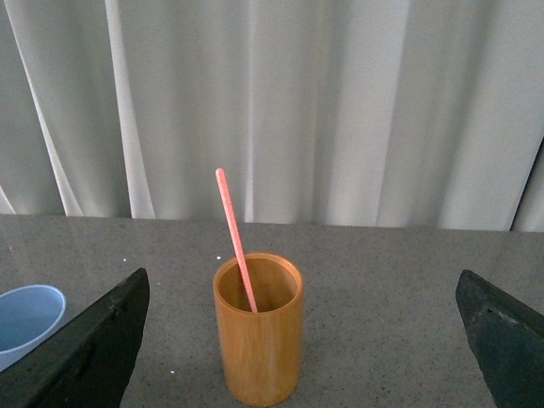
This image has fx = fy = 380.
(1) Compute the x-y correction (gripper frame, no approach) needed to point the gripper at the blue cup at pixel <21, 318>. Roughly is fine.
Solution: Left: 25cm, down: 22cm.
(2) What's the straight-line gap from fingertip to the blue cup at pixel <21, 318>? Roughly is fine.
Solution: 38cm.
